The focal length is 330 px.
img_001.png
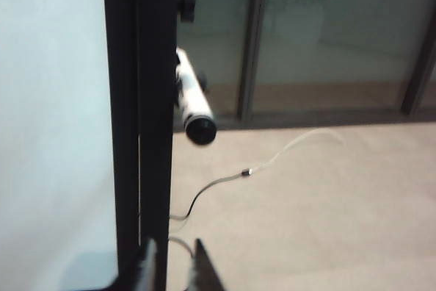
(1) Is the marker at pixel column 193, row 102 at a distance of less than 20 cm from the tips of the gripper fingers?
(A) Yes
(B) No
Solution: (A)
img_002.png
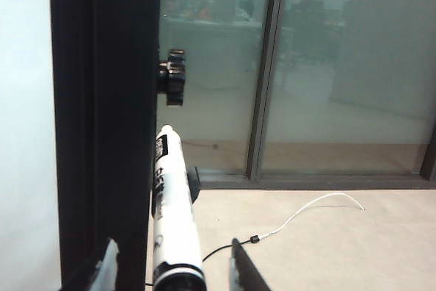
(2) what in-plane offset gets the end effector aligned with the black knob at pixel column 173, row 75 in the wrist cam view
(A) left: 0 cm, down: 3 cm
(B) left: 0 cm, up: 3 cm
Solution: (B)
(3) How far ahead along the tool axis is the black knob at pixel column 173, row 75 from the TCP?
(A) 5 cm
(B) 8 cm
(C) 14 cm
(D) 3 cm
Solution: (A)
